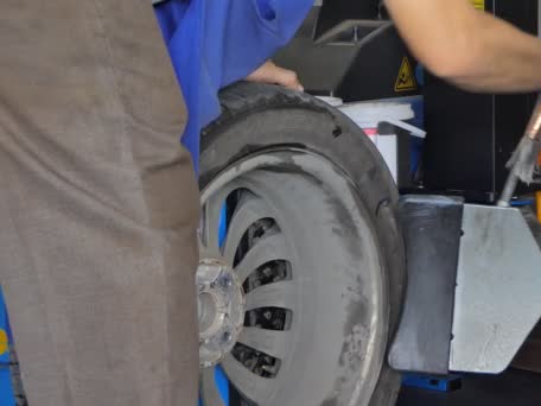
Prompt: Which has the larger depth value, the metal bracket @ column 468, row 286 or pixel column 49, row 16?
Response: the metal bracket @ column 468, row 286

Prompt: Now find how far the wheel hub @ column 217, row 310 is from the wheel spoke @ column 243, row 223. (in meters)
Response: approximately 0.22 m

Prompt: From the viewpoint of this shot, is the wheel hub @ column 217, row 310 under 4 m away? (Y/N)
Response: Y

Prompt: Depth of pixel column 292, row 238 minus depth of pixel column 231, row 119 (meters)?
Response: approximately 0.31 m

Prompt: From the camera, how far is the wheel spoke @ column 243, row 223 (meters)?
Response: approximately 2.10 m

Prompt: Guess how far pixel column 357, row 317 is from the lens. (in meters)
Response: approximately 2.12 m

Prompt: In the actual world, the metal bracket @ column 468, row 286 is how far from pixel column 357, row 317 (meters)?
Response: approximately 0.19 m

